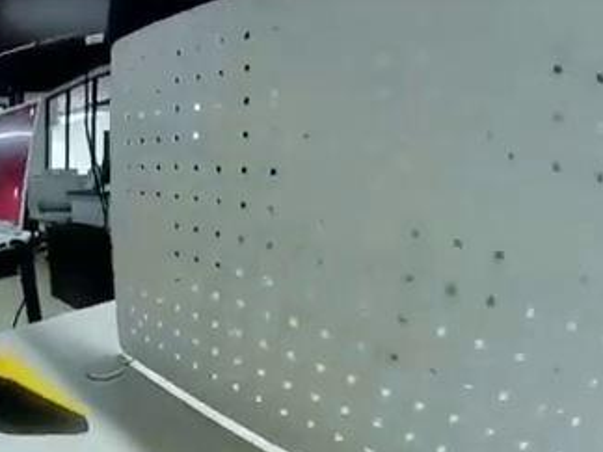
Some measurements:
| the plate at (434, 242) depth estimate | 8.5 in. |
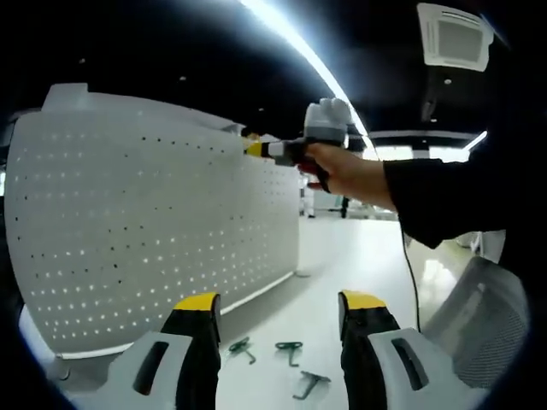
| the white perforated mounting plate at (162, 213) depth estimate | 9.4 in. |
